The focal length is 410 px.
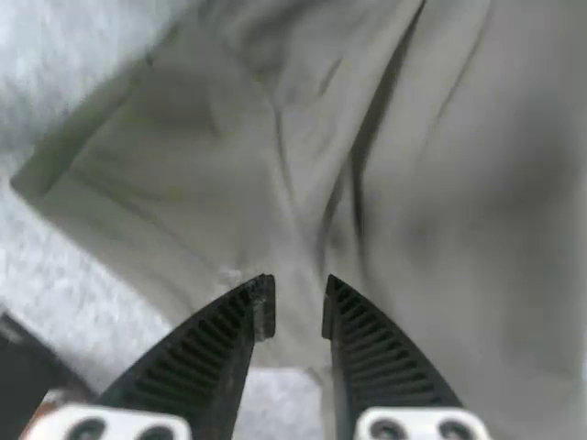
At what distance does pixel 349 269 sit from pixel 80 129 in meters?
0.119

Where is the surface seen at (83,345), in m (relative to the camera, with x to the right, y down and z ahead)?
(-0.120, 0.068, 0.227)

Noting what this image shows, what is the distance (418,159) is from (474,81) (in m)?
0.032

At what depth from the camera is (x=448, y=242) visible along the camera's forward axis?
16.6 centimetres

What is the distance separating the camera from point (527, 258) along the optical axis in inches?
6.61

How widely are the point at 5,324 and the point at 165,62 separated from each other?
0.170 m

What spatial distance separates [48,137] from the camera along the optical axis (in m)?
0.159

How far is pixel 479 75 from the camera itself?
138mm

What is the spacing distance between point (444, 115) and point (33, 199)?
16.8 centimetres

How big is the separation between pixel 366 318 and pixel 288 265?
0.263 feet

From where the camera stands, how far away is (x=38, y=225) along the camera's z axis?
0.600 feet

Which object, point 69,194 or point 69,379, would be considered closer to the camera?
point 69,194

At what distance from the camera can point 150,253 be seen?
188 mm

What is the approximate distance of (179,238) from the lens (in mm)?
182

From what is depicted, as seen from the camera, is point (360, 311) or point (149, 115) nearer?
point (360, 311)

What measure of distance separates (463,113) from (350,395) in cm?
10.6

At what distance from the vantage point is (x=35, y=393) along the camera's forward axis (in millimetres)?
225

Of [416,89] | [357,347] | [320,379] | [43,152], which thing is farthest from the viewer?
[320,379]

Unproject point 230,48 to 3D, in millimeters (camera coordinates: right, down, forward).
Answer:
(-24, -57, 138)

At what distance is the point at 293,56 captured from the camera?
138mm

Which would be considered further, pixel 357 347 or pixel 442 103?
pixel 442 103

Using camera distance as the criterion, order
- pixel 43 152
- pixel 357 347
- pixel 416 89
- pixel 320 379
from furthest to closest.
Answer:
1. pixel 320 379
2. pixel 43 152
3. pixel 416 89
4. pixel 357 347

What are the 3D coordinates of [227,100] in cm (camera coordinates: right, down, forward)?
(-2.7, -4.3, 14.8)
